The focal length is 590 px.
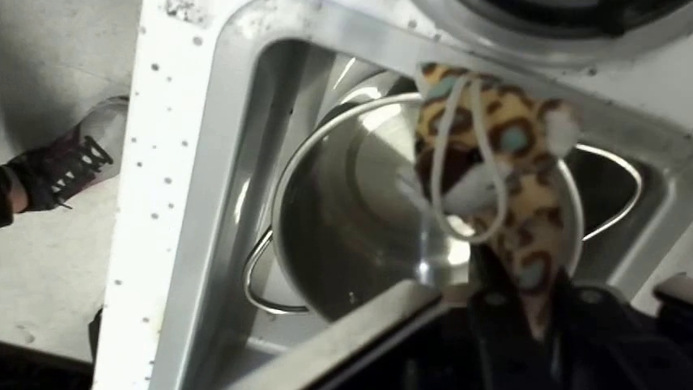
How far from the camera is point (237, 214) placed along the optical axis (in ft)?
0.78

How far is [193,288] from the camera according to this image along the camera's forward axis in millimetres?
248

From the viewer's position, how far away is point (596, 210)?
0.23 m

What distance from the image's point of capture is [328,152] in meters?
0.24

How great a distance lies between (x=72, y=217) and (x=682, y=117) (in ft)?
2.96

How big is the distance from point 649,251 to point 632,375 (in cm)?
14.9

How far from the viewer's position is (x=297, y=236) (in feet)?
0.82

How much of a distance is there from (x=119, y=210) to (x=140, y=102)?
47 millimetres

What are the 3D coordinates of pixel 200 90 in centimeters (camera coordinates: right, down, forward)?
(-5.0, -3.6, 21.2)

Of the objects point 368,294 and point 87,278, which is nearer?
point 368,294

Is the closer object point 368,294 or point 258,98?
point 258,98

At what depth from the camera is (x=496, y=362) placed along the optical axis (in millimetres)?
100

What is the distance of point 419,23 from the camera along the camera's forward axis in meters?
0.19

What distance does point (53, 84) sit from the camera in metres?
0.82

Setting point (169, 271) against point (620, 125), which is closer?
point (620, 125)

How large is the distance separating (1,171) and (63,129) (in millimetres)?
122

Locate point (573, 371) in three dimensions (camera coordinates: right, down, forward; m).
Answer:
(0.038, 0.029, 0.095)

